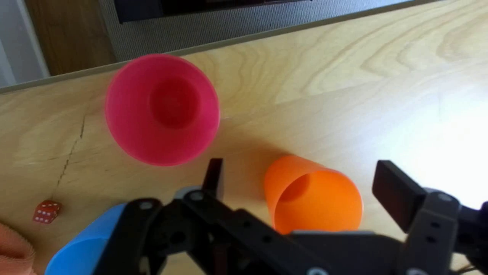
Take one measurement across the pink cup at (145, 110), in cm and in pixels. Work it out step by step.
Real size ≈ 7.5 cm
Edge pixels: (105, 110), (219, 110)
Apparent size = 219 - 105 = 114 px
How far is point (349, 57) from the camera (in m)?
0.289
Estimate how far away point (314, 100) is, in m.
0.292
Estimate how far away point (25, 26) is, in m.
0.897
